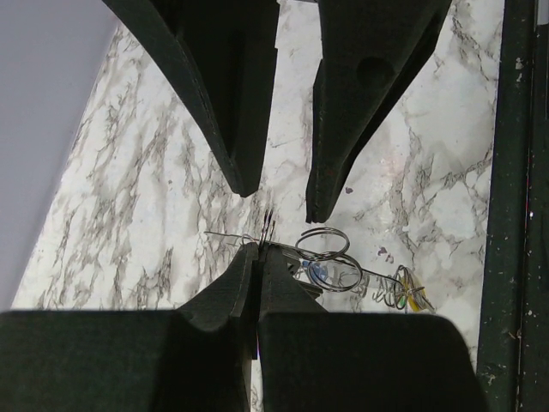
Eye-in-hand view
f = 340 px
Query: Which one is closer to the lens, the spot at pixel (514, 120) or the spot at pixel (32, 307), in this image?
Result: The spot at pixel (514, 120) is closer to the camera.
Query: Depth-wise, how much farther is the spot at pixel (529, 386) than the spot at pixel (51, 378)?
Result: Estimated 9.6 in.
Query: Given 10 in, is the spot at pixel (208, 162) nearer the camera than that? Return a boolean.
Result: False
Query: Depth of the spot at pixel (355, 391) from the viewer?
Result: 1.1 in from the camera.
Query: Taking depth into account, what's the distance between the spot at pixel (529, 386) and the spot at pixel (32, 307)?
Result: Around 27.2 in.
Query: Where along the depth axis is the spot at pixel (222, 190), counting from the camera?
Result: Approximately 18.2 in.
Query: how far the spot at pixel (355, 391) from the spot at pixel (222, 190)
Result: approx 17.5 in
